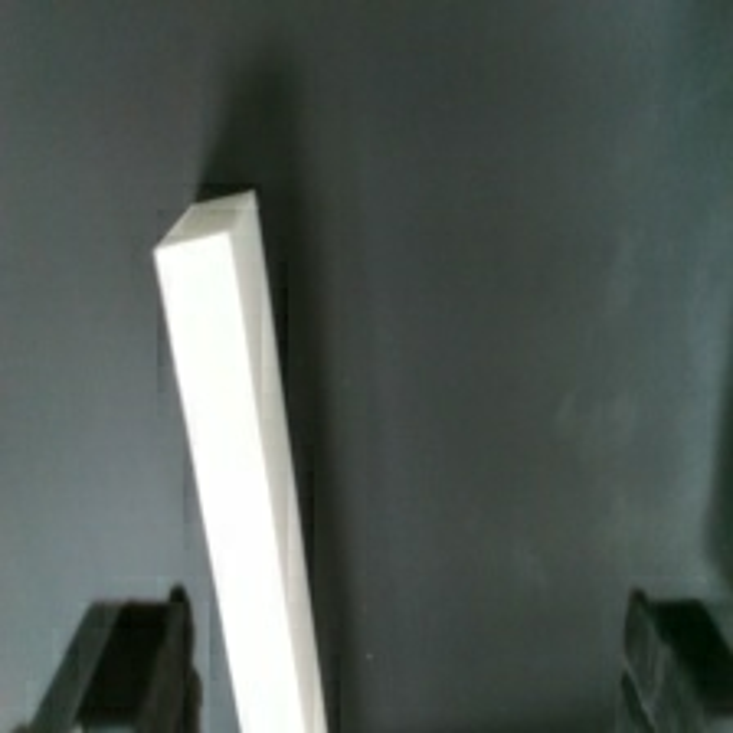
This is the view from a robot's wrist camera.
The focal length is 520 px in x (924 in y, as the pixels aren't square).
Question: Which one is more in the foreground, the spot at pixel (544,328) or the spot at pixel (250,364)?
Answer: spot at pixel (250,364)

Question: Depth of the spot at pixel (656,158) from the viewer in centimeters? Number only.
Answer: 16.1

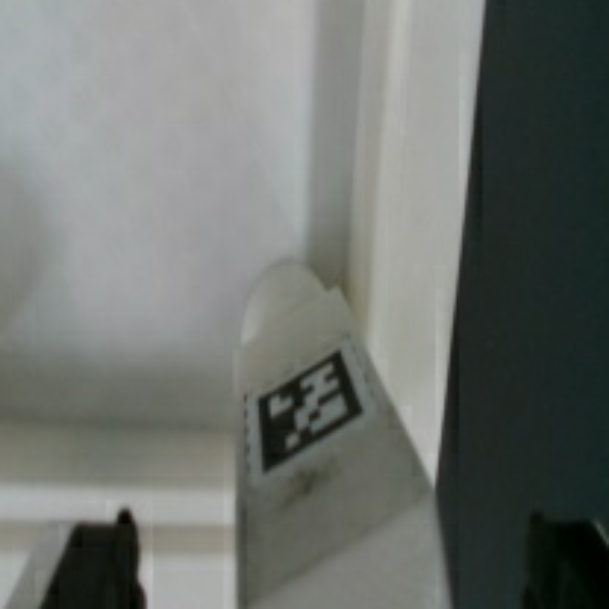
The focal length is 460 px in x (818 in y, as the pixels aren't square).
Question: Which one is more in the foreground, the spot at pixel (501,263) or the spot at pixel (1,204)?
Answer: spot at pixel (1,204)

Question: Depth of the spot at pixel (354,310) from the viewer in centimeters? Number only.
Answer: 15.2

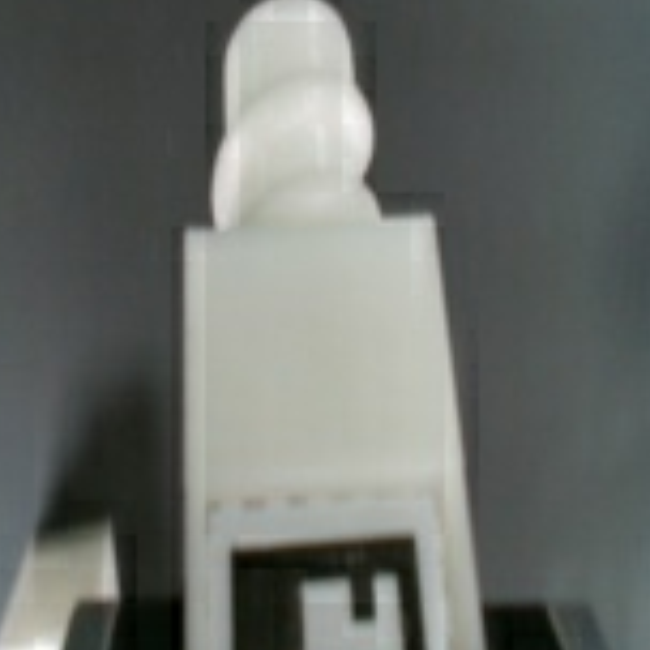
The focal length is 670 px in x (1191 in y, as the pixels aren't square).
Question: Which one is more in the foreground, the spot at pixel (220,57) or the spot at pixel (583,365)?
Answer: spot at pixel (220,57)

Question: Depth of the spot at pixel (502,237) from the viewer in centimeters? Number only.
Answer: 17.1

